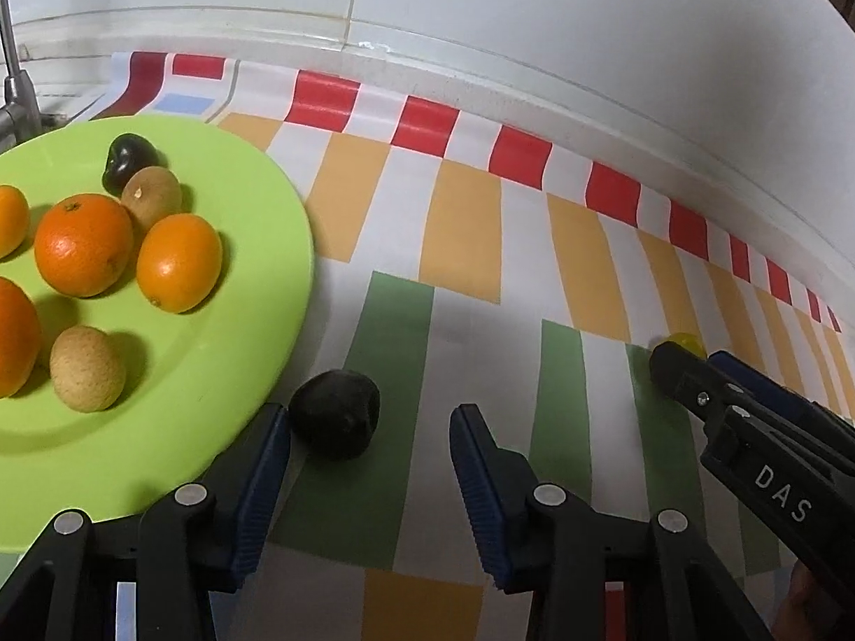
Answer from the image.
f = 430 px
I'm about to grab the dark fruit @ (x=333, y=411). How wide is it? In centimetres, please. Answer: 2.5
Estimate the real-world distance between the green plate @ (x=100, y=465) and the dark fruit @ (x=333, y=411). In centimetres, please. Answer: 7.0
